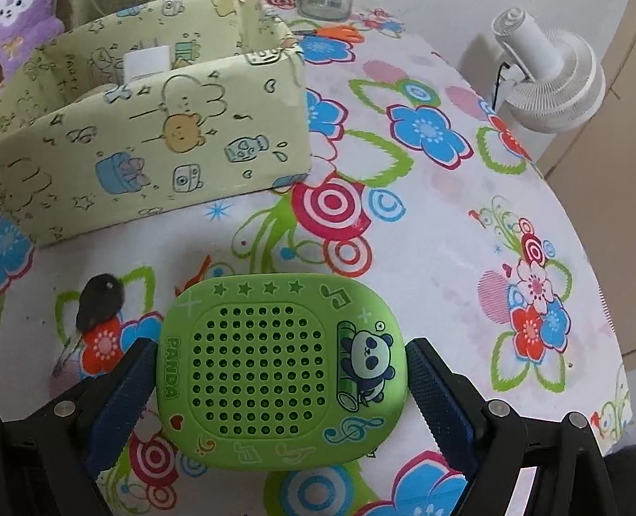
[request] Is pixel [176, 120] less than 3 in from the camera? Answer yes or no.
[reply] no
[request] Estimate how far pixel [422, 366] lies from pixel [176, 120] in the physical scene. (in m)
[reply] 0.14 m
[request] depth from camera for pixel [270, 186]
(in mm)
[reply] 197 mm
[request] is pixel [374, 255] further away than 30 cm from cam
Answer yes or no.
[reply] no
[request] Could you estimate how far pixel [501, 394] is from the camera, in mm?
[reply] 158 mm
